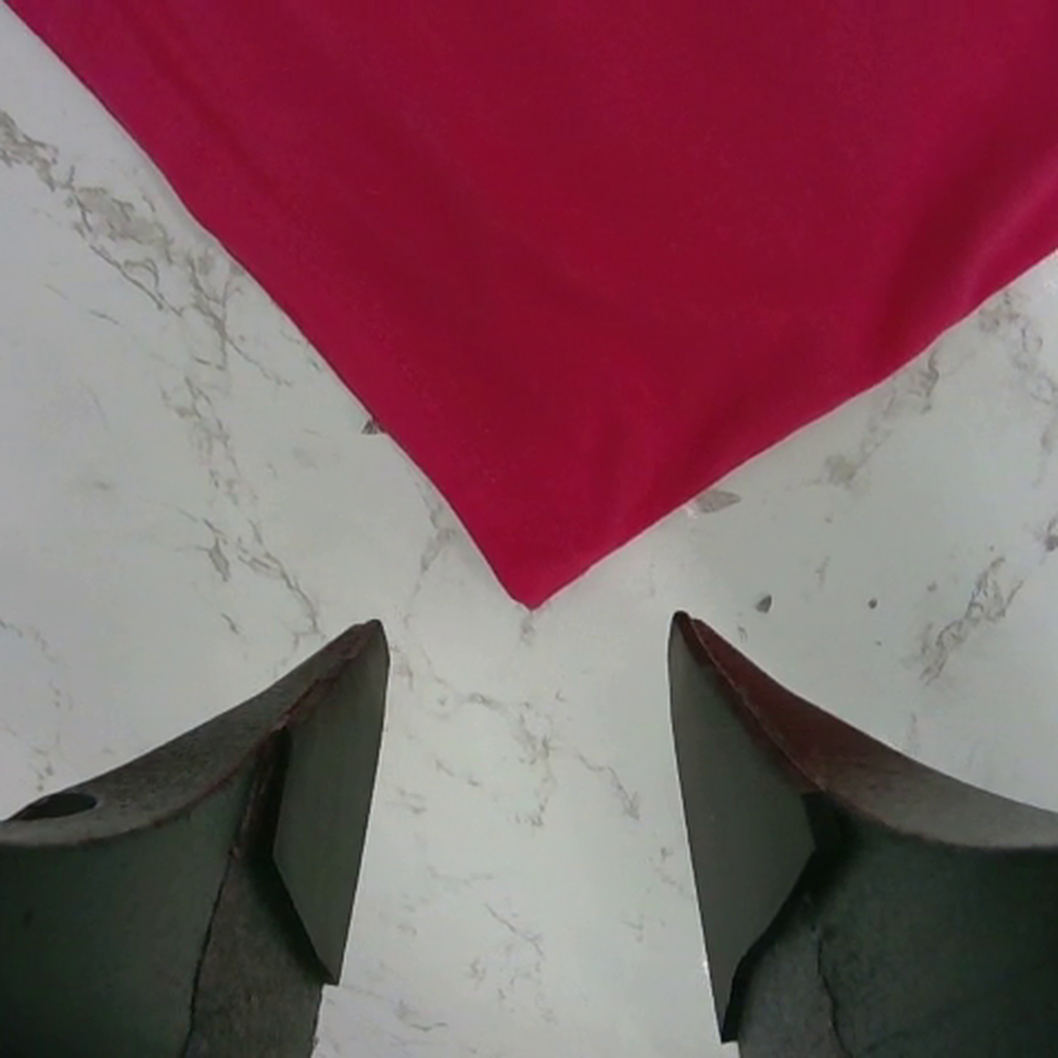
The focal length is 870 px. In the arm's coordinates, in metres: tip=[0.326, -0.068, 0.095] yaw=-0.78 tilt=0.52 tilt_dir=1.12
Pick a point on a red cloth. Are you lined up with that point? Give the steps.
Red cloth: at (596, 241)
Going straight down, the gripper lands at: (583, 487)
Gap right in the picture ≈ 0.002 m
Gap up in the picture ≈ 0.060 m
Picture right, in the arm's axes = (cos(yaw), sin(yaw)) = (cos(-0.78), sin(-0.78)) = (0.711, -0.703)
Picture up, in the arm's axes = (-sin(yaw), cos(yaw)) = (0.703, 0.711)
Move = gap right × picture right + gap up × picture up = 0.002 × (0.711, -0.703) + 0.060 × (0.703, 0.711) = (0.044, 0.041) m
New position = tip + move = (0.326, -0.068) + (0.044, 0.041) = (0.370, -0.027) m
Distance to move = √(0.044² + 0.041²) = 0.060 m
Lined up (within 0.02 m)? 0.060 ≥ 0.02, so no
